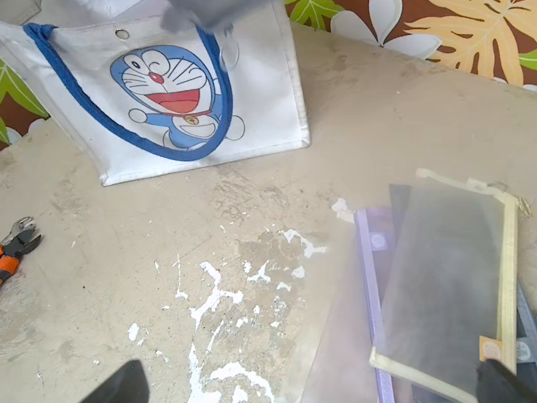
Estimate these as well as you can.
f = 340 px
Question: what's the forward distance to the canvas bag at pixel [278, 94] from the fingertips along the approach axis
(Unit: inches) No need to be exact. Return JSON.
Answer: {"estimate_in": 15}

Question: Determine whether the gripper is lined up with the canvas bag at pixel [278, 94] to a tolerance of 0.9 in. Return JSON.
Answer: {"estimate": false}

